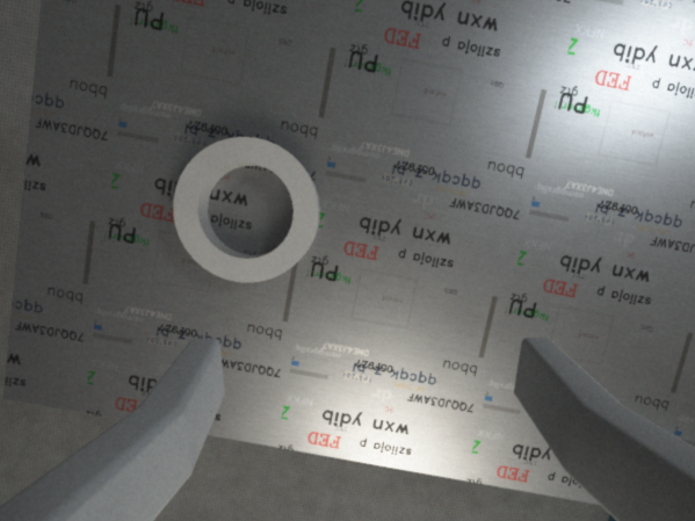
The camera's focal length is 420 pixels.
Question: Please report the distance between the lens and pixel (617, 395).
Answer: ~0.376 metres

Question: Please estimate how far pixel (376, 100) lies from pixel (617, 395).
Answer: ~0.336 metres

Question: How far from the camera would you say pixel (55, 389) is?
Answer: ~0.372 metres

